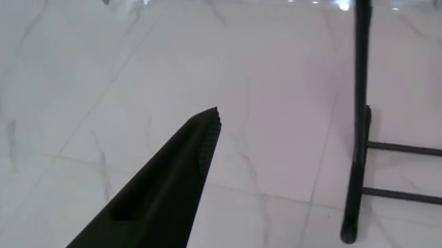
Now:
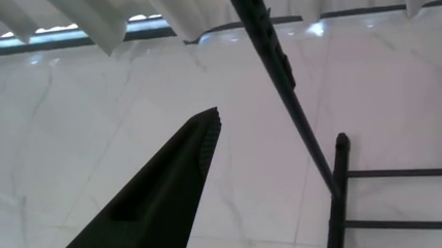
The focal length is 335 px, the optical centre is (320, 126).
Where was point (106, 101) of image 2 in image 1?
[112, 36]
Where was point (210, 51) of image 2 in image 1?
[230, 5]
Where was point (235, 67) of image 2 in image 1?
[257, 25]
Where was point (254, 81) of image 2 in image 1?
[276, 42]
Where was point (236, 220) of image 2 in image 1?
[251, 174]
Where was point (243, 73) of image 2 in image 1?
[265, 32]
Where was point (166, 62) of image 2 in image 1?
[181, 7]
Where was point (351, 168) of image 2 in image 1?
[371, 139]
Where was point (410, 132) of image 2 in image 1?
[431, 115]
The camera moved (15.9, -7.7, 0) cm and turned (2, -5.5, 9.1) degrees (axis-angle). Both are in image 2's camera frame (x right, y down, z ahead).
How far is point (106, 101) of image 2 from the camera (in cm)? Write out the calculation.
Match in image 1: (112, 36)
Lens distortion: small
With the camera's turn undone = (112, 36) rotated by (-2, 5.5, -9.1) degrees = (146, 82)
Shift in x = 146 - 106 = 40 px
Pixels from centre = 146 - 320 = -174 px
Depth = (focal length * move right - pixels from centre * move ahead) / shift = (335 * 15.9 - (-174) * 0) / 40 = (5326.5 - 0) / 40 = 5326.5 / 40 = 133.2 cm
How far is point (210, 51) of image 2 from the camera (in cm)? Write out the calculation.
Match in image 1: (230, 5)
Lens distortion: small
With the camera's turn undone = (230, 5) rotated by (-2, 5.5, -9.1) degrees = (248, 33)
Shift in x = 248 - 210 = 38 px
Pixels from centre = 248 - 320 = -72 px
Depth = (focal length * move right - pixels from centre * move ahead) / shift = (335 * 15.9 - (-72) * 0) / 38 = (5326.5 - 0) / 38 = 5326.5 / 38 = 140.2 cm
